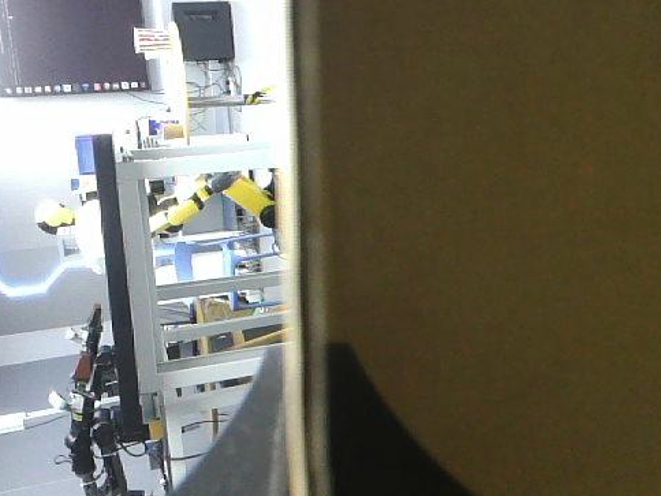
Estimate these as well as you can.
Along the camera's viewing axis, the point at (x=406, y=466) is 8 cm out.
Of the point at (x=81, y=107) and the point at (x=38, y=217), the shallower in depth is the point at (x=38, y=217).
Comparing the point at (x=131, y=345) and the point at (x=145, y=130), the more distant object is the point at (x=145, y=130).
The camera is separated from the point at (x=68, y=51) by 511 cm.
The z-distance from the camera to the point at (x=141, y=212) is 168 cm.
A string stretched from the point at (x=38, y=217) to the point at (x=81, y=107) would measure 229 cm.
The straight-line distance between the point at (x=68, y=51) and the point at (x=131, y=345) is 414 cm.
